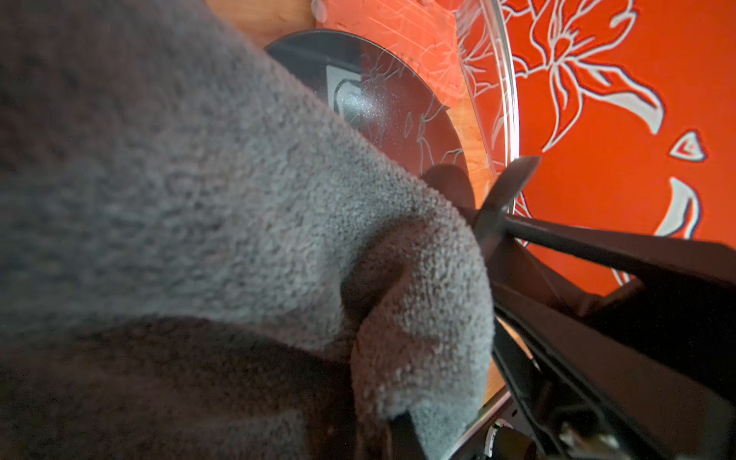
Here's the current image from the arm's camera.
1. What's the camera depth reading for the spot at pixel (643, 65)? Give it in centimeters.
41.0
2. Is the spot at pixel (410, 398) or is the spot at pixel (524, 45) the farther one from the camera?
spot at pixel (524, 45)
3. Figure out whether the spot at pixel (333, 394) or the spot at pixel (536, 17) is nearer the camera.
spot at pixel (333, 394)
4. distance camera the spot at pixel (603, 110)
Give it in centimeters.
46.2
